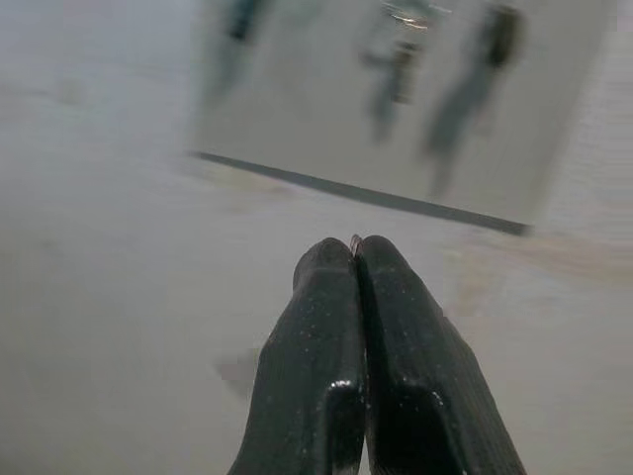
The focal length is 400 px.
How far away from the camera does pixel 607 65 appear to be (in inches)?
11.60

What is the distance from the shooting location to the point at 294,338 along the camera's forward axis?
0.063 m

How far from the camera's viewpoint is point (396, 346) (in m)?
0.062

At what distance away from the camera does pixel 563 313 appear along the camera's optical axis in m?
0.361

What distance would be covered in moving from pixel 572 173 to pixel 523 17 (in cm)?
12.7

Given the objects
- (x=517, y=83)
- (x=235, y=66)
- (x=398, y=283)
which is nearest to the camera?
(x=398, y=283)

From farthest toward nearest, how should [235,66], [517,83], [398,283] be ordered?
1. [235,66]
2. [517,83]
3. [398,283]

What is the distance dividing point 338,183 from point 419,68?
11.8cm

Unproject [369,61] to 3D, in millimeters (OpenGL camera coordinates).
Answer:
(44, 141, -330)

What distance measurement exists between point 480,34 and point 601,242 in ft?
0.653

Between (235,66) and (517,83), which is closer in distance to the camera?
(517,83)

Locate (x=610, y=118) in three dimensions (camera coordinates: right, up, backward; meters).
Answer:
(0.225, 0.087, -0.305)

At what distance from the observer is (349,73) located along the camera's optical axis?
33.8 centimetres

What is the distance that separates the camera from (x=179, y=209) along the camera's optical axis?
43.3cm

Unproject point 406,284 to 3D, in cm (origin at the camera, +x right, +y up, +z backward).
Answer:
(1.6, -0.9, -7.3)

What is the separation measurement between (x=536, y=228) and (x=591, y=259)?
2.12 inches

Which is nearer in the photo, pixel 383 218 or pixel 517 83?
pixel 517 83

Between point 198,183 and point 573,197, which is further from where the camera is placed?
point 198,183

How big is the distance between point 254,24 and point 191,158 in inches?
5.63

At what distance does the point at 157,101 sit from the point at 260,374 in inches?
15.86

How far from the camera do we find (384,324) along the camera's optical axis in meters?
0.065

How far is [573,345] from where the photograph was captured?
36.8cm

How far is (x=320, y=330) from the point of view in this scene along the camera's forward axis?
2.48 inches
